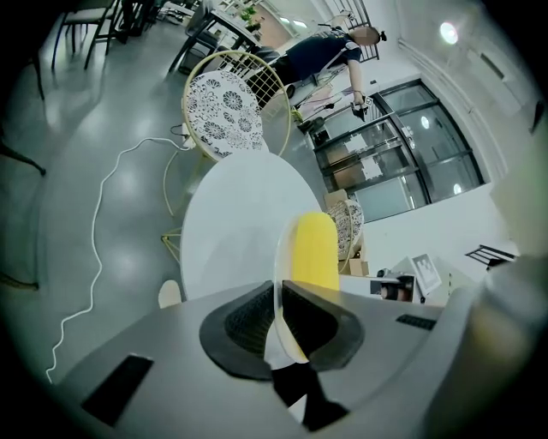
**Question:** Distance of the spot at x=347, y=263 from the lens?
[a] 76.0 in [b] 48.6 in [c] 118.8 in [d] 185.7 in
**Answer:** [a] 76.0 in

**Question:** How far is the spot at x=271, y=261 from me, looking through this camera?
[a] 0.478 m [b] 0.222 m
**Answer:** [b] 0.222 m

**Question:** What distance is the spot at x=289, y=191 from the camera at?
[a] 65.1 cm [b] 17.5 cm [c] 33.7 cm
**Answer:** [c] 33.7 cm

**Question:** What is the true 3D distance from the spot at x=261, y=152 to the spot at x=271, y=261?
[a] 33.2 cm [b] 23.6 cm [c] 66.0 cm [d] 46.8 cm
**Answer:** [b] 23.6 cm

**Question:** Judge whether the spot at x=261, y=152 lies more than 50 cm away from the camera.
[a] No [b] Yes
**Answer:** [a] No

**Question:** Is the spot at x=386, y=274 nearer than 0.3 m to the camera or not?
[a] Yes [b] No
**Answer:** [a] Yes

